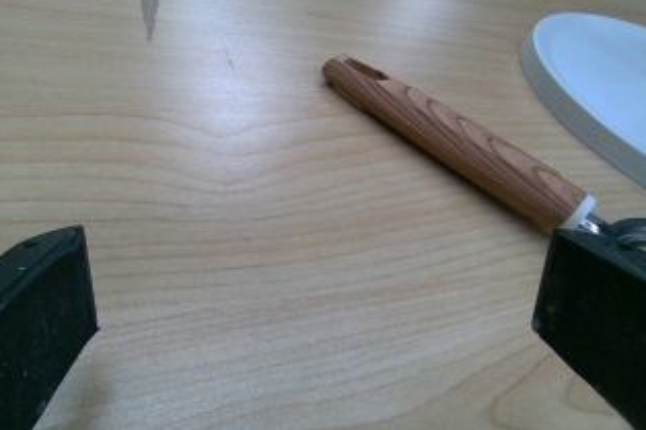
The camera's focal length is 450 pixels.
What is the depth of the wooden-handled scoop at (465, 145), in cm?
18.2
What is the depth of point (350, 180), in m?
0.17
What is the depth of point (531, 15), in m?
0.33
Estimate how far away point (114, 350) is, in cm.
11.4
